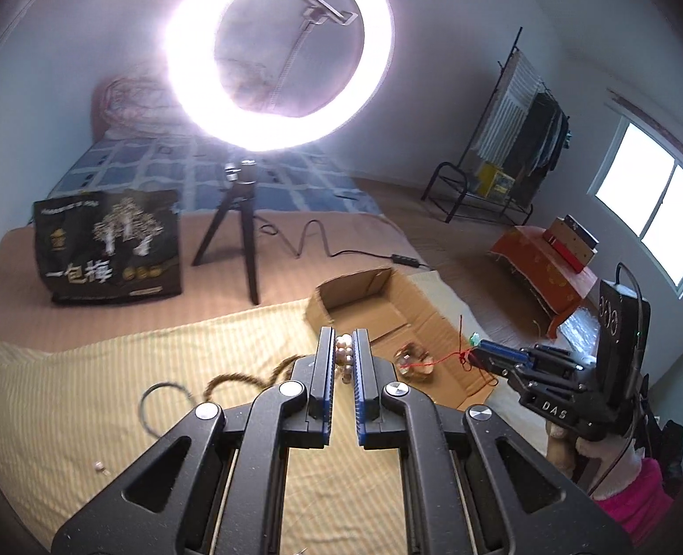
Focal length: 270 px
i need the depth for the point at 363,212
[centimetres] Somewhere near 73.1 cm.
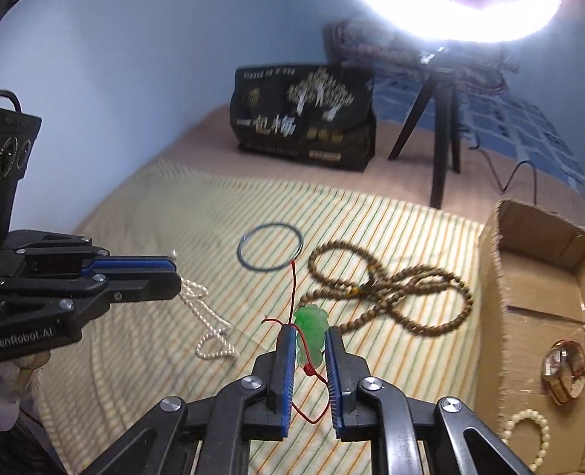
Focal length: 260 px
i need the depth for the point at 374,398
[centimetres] Somewhere near 6.7 cm.
